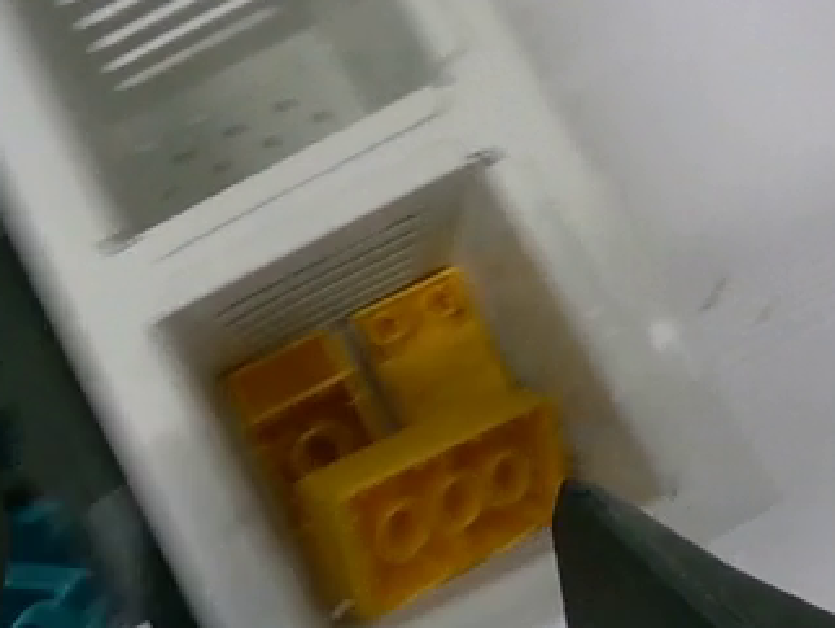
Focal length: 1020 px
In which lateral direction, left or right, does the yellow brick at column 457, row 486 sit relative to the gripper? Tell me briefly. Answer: Right.
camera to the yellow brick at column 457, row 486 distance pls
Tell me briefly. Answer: Close to 240 millimetres.
